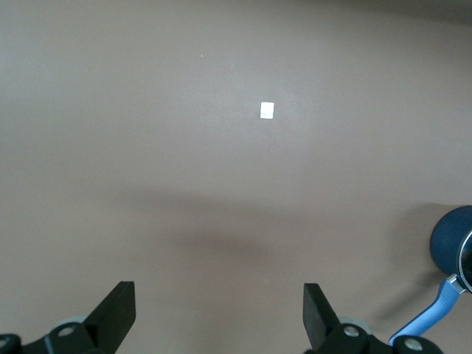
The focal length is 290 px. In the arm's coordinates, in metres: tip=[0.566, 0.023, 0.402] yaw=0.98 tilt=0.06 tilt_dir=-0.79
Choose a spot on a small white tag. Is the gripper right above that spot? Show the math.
Small white tag: pixel (266, 106)
Spot straight below the gripper: (235, 181)
Offset right in the picture ≈ 0.064 m
Offset up in the picture ≈ 0.144 m
Picture right, in the arm's axes = (cos(yaw), sin(yaw)) = (cos(0.98), sin(0.98)) = (0.557, 0.830)
Picture up, in the arm's axes = (-sin(yaw), cos(yaw)) = (-0.830, 0.557)
Move = offset right × picture right + offset up × picture up = 0.064 × (0.557, 0.830) + 0.144 × (-0.830, 0.557) = (-0.084, 0.133) m
Target = tip + move = (0.566, 0.023) + (-0.084, 0.133) = (0.482, 0.156) m
Length of the move = √((-0.084)² + 0.133²) = 0.157 m
Lined up (within 0.02 m)? 0.157 ≥ 0.02, so no
